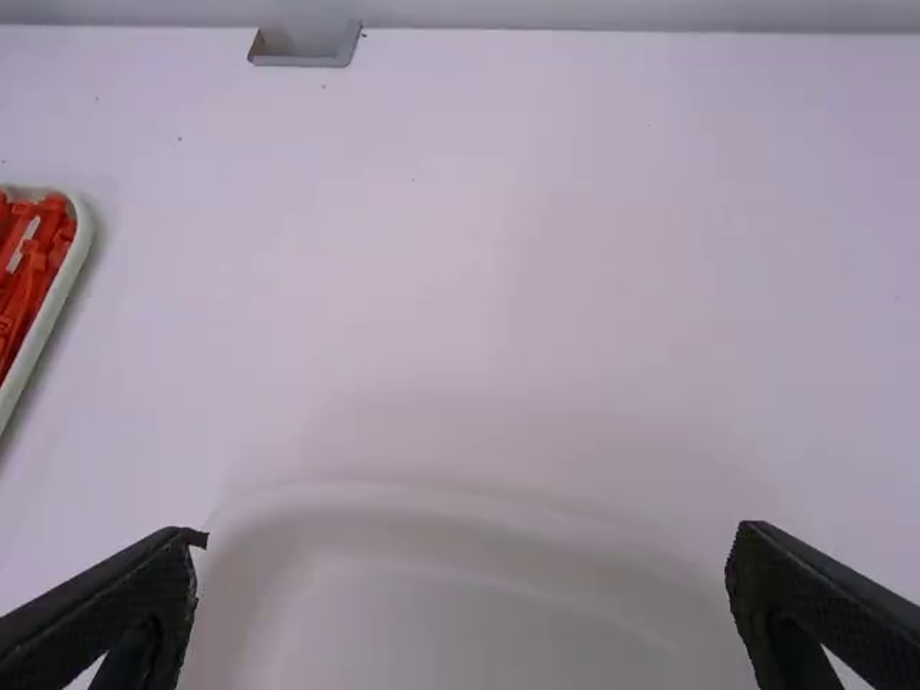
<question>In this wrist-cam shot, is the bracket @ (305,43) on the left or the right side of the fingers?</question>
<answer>My answer: left.</answer>
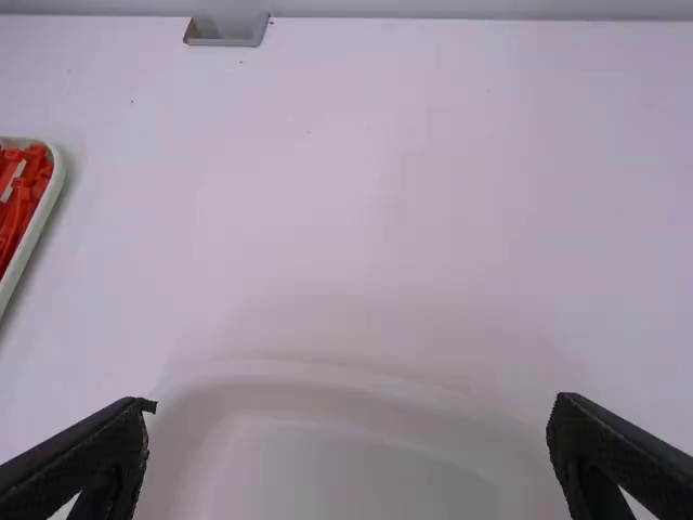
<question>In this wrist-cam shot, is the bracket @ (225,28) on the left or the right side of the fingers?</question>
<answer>My answer: left.</answer>
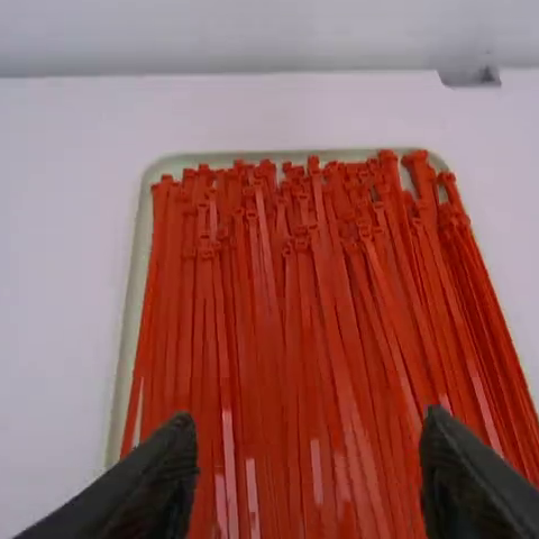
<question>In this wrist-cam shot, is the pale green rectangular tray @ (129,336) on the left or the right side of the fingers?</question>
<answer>My answer: left.</answer>
